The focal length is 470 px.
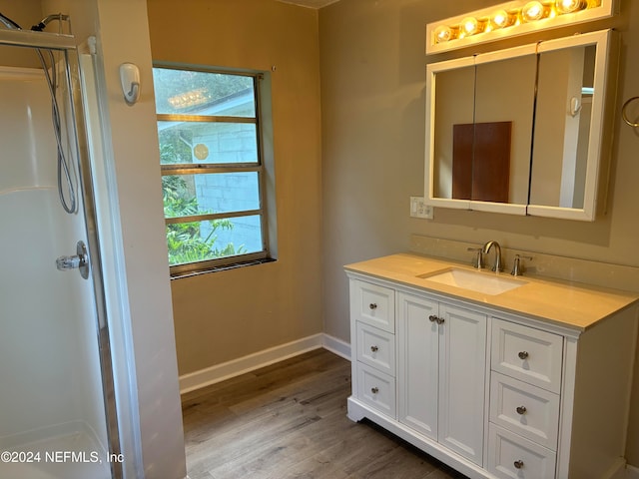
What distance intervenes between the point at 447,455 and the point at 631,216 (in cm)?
128

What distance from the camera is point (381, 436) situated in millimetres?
2424

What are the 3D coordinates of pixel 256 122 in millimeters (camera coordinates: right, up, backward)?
(-423, 783, -3139)

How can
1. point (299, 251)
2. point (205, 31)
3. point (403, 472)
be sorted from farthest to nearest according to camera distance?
1. point (299, 251)
2. point (205, 31)
3. point (403, 472)

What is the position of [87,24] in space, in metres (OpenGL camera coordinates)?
(-0.85, 0.79, -1.72)

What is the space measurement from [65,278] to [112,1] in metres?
1.38

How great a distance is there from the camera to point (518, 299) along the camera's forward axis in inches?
72.9

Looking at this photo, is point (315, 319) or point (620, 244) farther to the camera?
point (315, 319)

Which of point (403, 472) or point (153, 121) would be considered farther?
point (403, 472)

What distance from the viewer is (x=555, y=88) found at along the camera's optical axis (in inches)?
79.0

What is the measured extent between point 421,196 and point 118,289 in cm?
168

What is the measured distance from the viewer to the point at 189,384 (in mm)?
2951

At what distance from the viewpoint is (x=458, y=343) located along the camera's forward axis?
1.99 meters

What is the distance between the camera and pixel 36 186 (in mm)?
2301

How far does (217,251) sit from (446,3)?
6.45 feet

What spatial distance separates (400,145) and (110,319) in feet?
5.94

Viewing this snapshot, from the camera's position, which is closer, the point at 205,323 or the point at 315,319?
the point at 205,323

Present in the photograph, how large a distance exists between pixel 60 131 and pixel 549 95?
84.2 inches

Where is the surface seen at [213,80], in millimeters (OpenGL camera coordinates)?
(-661, 990, -2924)

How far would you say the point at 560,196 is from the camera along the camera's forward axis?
2.03 metres

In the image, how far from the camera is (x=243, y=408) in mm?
2729

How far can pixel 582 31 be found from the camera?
6.28 ft

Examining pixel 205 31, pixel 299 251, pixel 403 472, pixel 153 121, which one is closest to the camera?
pixel 153 121
